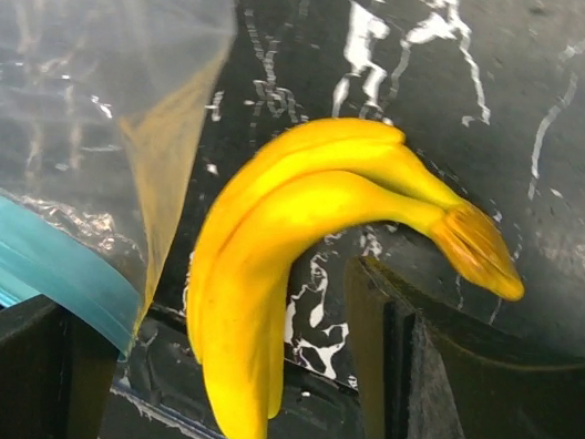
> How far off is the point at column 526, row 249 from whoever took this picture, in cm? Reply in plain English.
The point at column 526, row 249 sits 22.6 cm from the camera.
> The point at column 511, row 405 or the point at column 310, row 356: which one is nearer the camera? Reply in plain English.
From the camera's viewpoint, the closer of the point at column 511, row 405 and the point at column 310, row 356 is the point at column 511, row 405.
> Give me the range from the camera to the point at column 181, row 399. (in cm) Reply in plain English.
Seen from the camera, the point at column 181, row 399 lies at a depth of 31.9 cm.
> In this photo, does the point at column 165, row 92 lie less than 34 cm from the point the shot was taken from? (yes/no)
yes
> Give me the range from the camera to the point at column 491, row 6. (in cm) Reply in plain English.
Along the camera's viewing axis, the point at column 491, row 6 is 20.5 cm out.
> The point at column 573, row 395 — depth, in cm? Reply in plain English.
The z-distance from the camera to the point at column 573, row 395 is 4.2 cm.
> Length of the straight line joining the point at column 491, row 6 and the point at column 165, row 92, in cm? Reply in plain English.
Measured in 3D, the distance from the point at column 491, row 6 to the point at column 165, row 92 is 16.3 cm.
